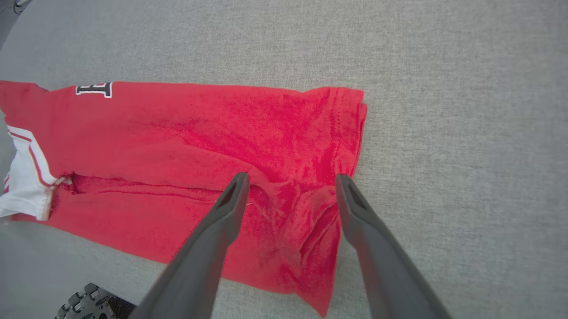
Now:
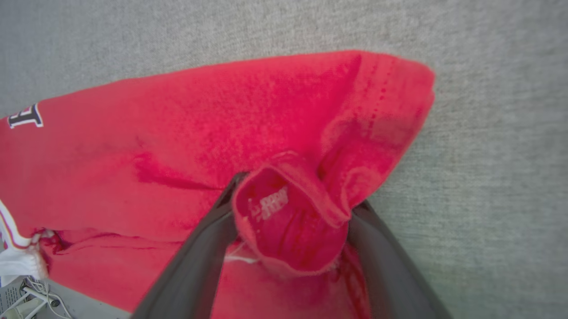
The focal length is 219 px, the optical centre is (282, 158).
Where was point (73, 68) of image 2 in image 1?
[141, 67]
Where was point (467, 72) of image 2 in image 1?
[382, 118]
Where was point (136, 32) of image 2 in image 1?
[201, 59]
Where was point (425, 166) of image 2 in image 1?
[357, 165]
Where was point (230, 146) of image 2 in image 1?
[244, 134]
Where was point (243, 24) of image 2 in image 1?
[271, 71]
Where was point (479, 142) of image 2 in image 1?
[385, 154]
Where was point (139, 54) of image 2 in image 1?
[198, 71]
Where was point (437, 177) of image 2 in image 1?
[362, 172]
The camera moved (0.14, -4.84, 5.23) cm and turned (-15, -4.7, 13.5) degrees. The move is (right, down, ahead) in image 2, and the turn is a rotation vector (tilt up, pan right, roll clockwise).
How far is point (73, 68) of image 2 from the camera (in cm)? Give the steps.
In image 1: (141, 67)
Lens distortion: too large to triangulate
Depth by eye: about 15.5 cm
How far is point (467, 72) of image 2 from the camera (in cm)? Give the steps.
In image 1: (382, 118)
Lens distortion: too large to triangulate
Depth by eye: about 7.3 cm
